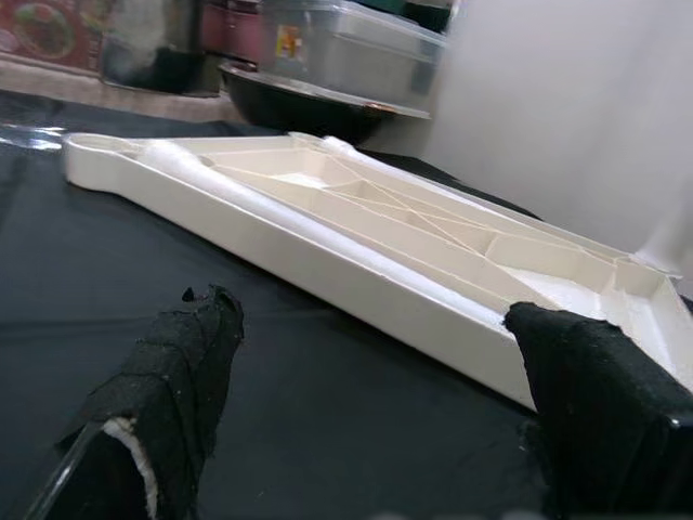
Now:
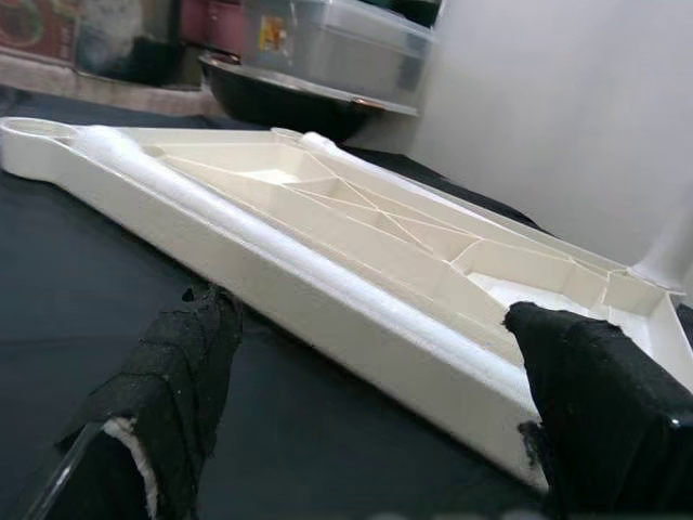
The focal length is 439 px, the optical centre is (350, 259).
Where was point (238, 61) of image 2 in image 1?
[256, 68]
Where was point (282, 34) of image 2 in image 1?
[297, 42]
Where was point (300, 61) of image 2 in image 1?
[315, 68]
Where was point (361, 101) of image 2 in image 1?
[374, 105]
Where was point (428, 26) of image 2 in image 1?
[440, 32]
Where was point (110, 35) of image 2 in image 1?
[135, 46]
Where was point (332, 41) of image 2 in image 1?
[347, 49]
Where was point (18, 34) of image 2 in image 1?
[51, 47]
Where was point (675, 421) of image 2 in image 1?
on the gripper
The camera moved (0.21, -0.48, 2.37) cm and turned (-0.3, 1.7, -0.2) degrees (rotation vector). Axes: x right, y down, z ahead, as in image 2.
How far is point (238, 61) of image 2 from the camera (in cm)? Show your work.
In image 1: (256, 68)
Lens distortion: small
Corrected for the turn = (256, 68) rotated by (0.3, -1.7, 0.2) degrees = (243, 64)
Disparity in x = 243 - 238 = 5 px, too small to triangulate
Depth ≈ 85.5 cm
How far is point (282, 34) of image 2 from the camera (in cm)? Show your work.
In image 1: (297, 42)
Lens distortion: small
Corrected for the turn = (297, 42) rotated by (0.3, -1.7, 0.2) degrees = (284, 38)
Disparity in y = 38 - 34 = 4 px, too small to triangulate
Depth ≈ 73.3 cm
